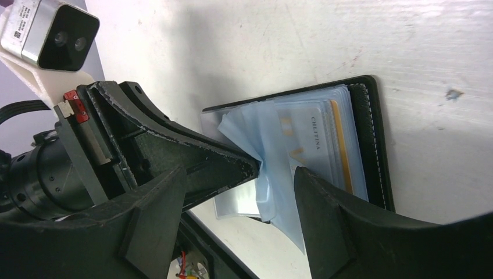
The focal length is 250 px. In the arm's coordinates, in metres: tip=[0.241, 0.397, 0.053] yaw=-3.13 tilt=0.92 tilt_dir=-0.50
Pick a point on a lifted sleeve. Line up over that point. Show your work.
Lifted sleeve: at (273, 174)
Where the gripper would land: (274, 153)
Gap right in the picture ≈ 0.001 m
Gap up in the picture ≈ -0.017 m
Picture right, in the arm's axes = (cos(yaw), sin(yaw)) = (cos(-3.13), sin(-3.13)) = (-1.000, -0.012)
Picture up, in the arm's axes = (-sin(yaw), cos(yaw)) = (0.012, -1.000)
Move = gap right × picture right + gap up × picture up = 0.001 × (-1.000, -0.012) + (-0.017) × (0.012, -1.000) = (-0.001, 0.017) m
New position = tip + move = (0.241, 0.397) + (-0.001, 0.017) = (0.240, 0.414) m
Distance to move = √((-0.001)² + 0.017²) = 0.017 m
Already lined up (within 0.02 m)? 0.017 < 0.02, so yes
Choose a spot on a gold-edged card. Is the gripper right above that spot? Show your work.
Gold-edged card: at (340, 145)
Where the gripper would land: (274, 153)
Gap right in the picture ≈ 0.044 m
Gap up in the picture ≈ 0.023 m
Picture right, in the arm's axes = (cos(yaw), sin(yaw)) = (cos(-3.13), sin(-3.13)) = (-1.000, -0.012)
Picture up, in the arm's axes = (-sin(yaw), cos(yaw)) = (0.012, -1.000)
Move = gap right × picture right + gap up × picture up = 0.044 × (-1.000, -0.012) + 0.023 × (0.012, -1.000) = (-0.044, -0.024) m
New position = tip + move = (0.241, 0.397) + (-0.044, -0.024) = (0.197, 0.373) m
Distance to move = √((-0.044)² + (-0.024)²) = 0.050 m
Lined up (within 0.02 m)? 0.050 ≥ 0.02, so no
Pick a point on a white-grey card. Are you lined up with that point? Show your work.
White-grey card: at (311, 142)
Where the gripper would land: (274, 153)
Gap right in the picture ≈ 0.028 m
Gap up in the picture ≈ 0.020 m
Picture right, in the arm's axes = (cos(yaw), sin(yaw)) = (cos(-3.13), sin(-3.13)) = (-1.000, -0.012)
Picture up, in the arm's axes = (-sin(yaw), cos(yaw)) = (0.012, -1.000)
Move = gap right × picture right + gap up × picture up = 0.028 × (-1.000, -0.012) + 0.020 × (0.012, -1.000) = (-0.028, -0.020) m
New position = tip + move = (0.241, 0.397) + (-0.028, -0.020) = (0.213, 0.377) m
Distance to move = √((-0.028)² + (-0.020)²) = 0.034 m
Lined up (within 0.02 m)? 0.034 ≥ 0.02, so no
